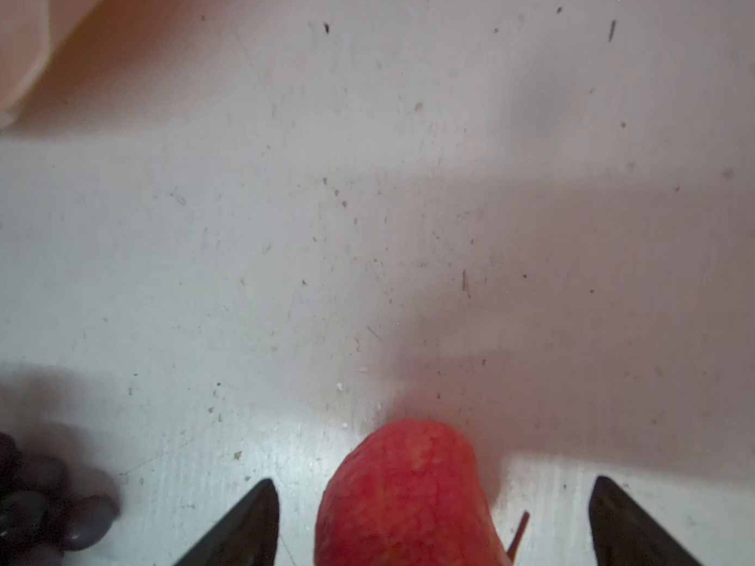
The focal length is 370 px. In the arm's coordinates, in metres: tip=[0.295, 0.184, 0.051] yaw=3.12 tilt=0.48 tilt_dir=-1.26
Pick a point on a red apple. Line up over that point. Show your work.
Red apple: pixel (411, 557)
Spot straight below the gripper: (425, 498)
Offset right in the image ≈ -0.002 m
Offset up in the image ≈ -0.010 m
Image right, in the arm's axes = (cos(yaw), sin(yaw)) = (cos(3.12), sin(3.12)) = (-1.000, 0.022)
Image up, in the arm's axes = (-sin(yaw), cos(yaw)) = (-0.022, -1.000)
Move = offset right × image right + offset up × image up = -0.002 × (-1.000, 0.022) + (-0.010) × (-0.022, -1.000) = (0.002, 0.010) m
Target = tip + move = (0.295, 0.184) + (0.002, 0.010) = (0.297, 0.194) m
Length of the move = √(0.002² + 0.010²) = 0.010 m
Lined up to begin with (within 0.02 m)? 0.010 < 0.02, so yes
